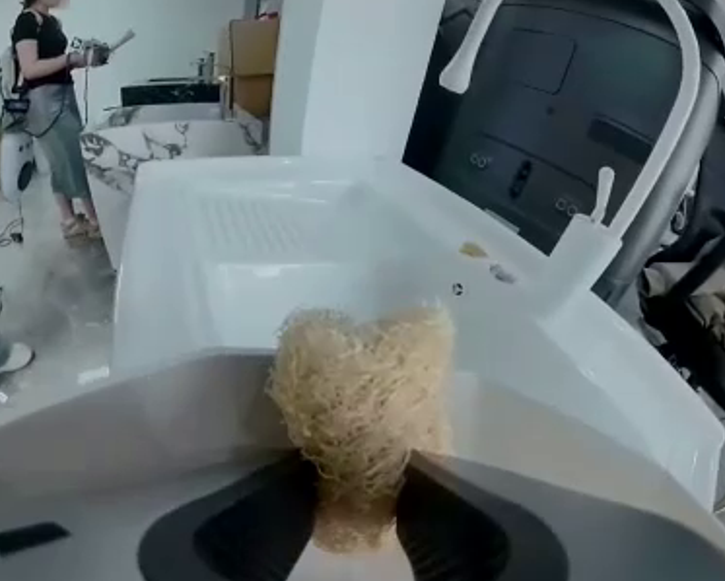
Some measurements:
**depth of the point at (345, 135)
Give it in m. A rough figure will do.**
Approximately 0.54m.

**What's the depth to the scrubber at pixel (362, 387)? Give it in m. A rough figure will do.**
Somewhere near 0.09m.

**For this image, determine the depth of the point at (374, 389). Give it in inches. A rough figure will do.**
3in.

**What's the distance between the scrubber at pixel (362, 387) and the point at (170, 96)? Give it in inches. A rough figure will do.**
Straight line: 65in.

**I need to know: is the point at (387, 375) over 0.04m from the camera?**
Yes

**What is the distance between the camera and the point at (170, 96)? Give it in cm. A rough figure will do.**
I'd estimate 110cm.

